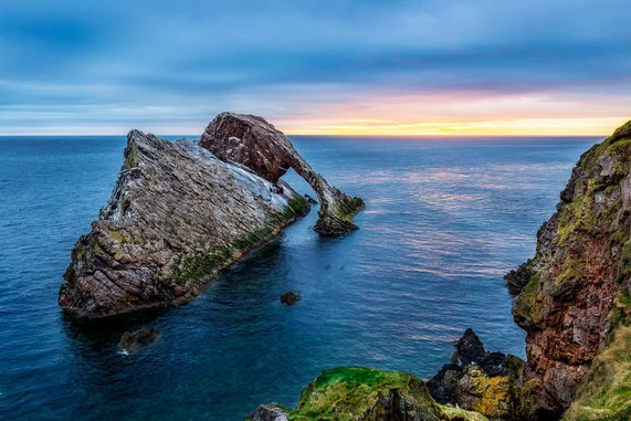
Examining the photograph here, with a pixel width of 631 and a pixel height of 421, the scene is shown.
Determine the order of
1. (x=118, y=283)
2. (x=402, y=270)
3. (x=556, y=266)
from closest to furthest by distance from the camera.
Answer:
(x=556, y=266) < (x=118, y=283) < (x=402, y=270)

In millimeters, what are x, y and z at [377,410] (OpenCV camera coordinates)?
(2973, 9614, 23054)

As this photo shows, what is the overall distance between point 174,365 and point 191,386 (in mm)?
4323

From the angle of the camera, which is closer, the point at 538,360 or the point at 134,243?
the point at 538,360

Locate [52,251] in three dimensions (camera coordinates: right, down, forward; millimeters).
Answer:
(-42784, 6671, 78836)

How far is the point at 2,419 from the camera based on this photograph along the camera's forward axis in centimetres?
3700

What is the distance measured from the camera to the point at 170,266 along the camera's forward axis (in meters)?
62.7

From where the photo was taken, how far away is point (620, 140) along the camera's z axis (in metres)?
30.5

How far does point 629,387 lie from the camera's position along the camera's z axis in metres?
18.8

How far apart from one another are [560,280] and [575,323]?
105 inches

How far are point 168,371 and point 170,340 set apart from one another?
19.7 ft

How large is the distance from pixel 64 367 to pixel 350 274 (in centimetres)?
3838

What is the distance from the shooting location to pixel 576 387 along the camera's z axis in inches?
1085

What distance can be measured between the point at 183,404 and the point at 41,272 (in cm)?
4164

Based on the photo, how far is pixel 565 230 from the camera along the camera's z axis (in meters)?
32.3

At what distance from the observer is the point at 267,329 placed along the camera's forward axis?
52303mm

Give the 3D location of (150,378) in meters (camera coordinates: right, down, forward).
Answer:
(-14.55, 14.85, 42.66)

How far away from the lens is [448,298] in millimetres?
60253

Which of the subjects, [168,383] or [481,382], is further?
[168,383]

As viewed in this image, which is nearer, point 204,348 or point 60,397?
point 60,397

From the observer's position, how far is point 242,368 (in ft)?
146

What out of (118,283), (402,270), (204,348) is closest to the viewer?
(204,348)

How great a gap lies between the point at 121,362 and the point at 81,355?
4.58m
